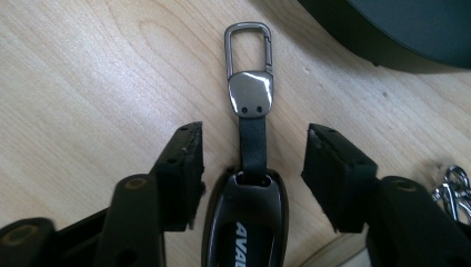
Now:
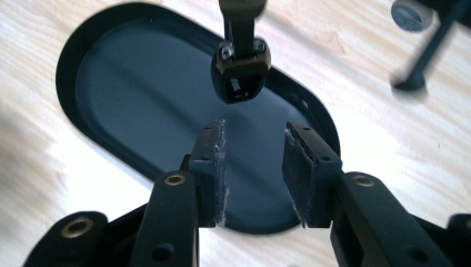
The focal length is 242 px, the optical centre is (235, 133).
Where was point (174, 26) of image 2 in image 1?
out of view
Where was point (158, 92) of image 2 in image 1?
out of view
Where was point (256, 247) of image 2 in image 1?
[386, 107]
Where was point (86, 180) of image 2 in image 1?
out of view
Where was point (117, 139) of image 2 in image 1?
out of view
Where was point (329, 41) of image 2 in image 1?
out of view
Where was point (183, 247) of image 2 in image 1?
on the gripper
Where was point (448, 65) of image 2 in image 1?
out of view
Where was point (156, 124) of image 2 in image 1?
out of view
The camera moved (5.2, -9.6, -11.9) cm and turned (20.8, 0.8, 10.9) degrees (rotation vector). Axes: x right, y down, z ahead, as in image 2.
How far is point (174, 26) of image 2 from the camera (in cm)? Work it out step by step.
In image 1: out of view, so can't triangulate
Depth by eye ≈ 27.0 cm
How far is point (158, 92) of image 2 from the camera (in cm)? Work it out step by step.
In image 1: out of view, so can't triangulate
Depth by eye ≈ 26.2 cm
